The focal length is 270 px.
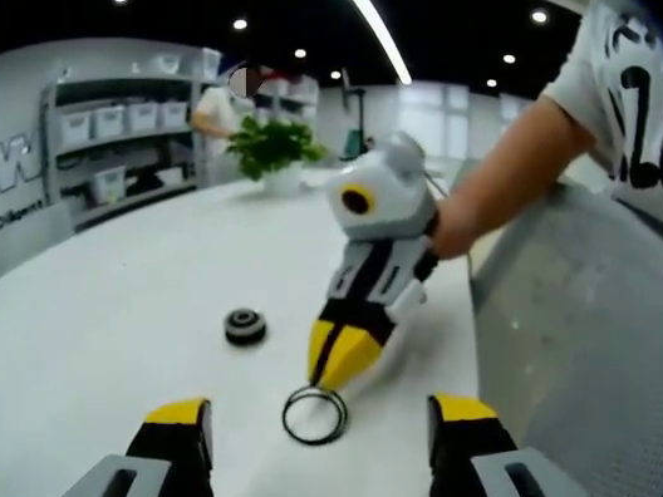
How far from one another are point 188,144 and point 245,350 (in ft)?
10.690

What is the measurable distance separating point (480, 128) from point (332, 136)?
3003 millimetres

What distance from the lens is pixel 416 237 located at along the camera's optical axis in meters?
0.200

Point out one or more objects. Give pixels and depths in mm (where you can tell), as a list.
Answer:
- ring (317, 443)
- wheel (246, 326): 234 mm

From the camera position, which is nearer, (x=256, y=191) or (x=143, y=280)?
(x=143, y=280)

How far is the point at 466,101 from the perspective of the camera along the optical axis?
4179mm

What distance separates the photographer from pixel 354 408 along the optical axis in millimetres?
172

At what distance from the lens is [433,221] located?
8.58 inches

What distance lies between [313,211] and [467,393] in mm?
611

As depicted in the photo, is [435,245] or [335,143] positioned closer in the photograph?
[435,245]

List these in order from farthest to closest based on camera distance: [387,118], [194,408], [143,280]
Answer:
[387,118] > [143,280] > [194,408]

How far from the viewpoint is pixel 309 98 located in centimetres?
429.9

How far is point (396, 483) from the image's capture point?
0.369ft

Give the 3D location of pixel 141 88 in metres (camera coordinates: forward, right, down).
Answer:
(1.656, -1.686, -1.545)

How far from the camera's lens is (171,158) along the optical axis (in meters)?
2.540

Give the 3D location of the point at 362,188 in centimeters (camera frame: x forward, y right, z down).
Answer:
(19.2, 2.3, -4.4)

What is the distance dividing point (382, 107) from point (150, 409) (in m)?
5.783

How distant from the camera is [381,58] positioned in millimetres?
4247
